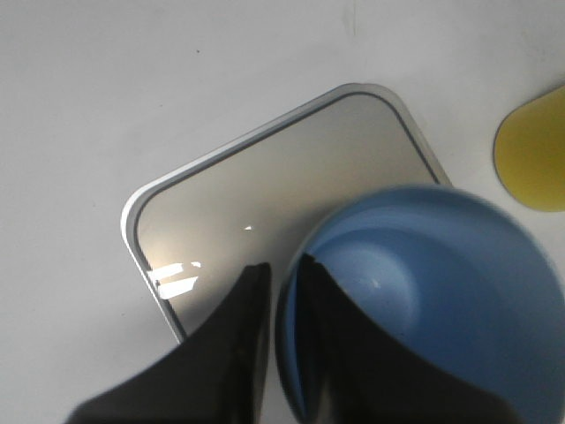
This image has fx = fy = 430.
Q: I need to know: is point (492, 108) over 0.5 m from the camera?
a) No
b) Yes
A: a) No
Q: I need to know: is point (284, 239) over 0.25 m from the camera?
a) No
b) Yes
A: a) No
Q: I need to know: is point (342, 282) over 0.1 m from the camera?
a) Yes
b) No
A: a) Yes
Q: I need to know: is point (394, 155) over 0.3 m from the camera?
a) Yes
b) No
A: b) No
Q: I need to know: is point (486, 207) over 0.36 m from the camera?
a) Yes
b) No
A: b) No
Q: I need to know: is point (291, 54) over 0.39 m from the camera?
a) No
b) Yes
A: a) No
